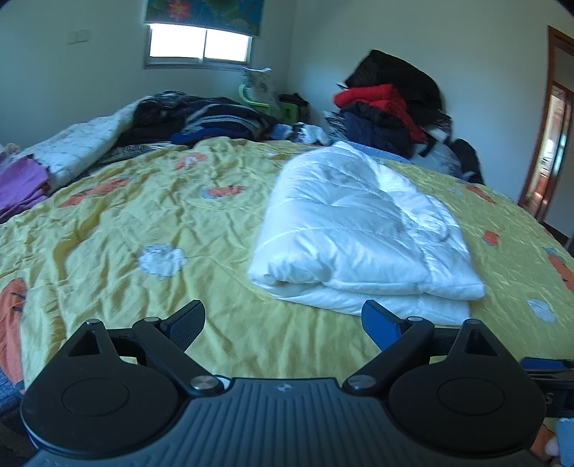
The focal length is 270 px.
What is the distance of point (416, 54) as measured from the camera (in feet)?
5.63

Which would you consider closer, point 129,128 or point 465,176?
point 129,128

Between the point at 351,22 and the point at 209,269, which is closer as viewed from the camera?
the point at 209,269

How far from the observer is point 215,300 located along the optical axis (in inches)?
10.56

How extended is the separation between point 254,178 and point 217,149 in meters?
0.20

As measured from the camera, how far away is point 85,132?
0.78 m

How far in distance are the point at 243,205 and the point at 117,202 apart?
0.25m

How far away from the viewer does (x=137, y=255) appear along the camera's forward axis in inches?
12.09

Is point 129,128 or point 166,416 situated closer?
point 166,416

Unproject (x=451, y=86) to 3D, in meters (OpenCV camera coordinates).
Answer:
(1.401, -1.273, 1.644)

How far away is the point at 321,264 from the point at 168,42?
2.30 m

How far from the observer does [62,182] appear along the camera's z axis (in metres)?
0.54

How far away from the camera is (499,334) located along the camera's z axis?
245 mm

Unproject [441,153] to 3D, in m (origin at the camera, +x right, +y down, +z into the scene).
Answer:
(1.126, -0.612, 1.608)

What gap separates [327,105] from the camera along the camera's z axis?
250.3 centimetres

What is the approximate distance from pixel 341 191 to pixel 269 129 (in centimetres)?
89.2

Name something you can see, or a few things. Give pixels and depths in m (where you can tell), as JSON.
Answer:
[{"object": "yellow patterned bedspread", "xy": [144, 223], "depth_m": 0.371}, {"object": "doorway", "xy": [553, 151]}, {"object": "white quilted puffer jacket", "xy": [359, 230], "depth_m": 0.259}]

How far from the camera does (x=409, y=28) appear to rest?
1634 mm
